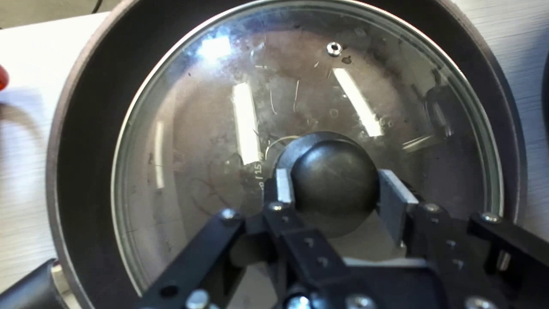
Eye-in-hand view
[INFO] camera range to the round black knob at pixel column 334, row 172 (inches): 6.3
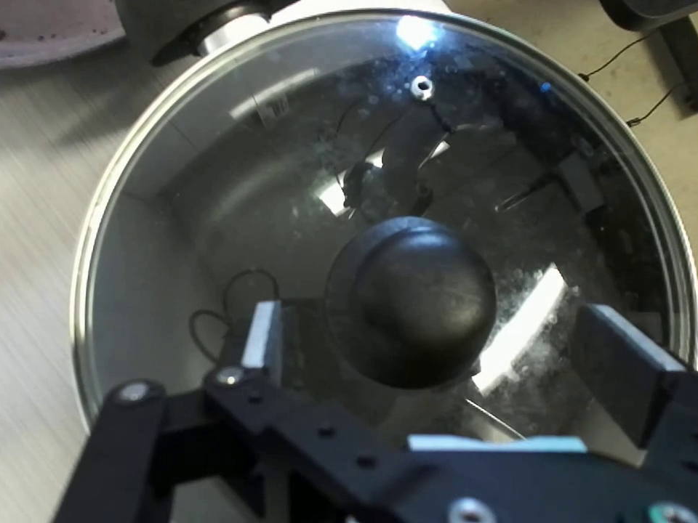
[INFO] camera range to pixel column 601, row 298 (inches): 8.7
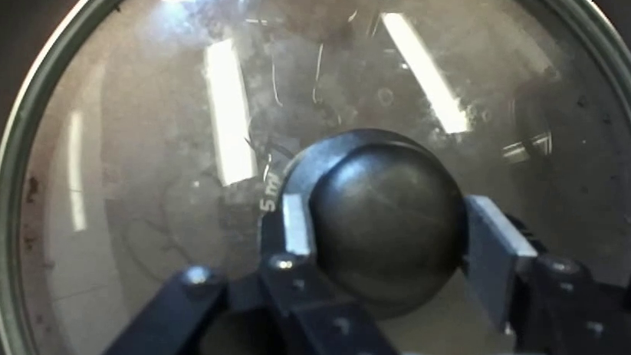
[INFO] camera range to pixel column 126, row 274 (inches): 7.8
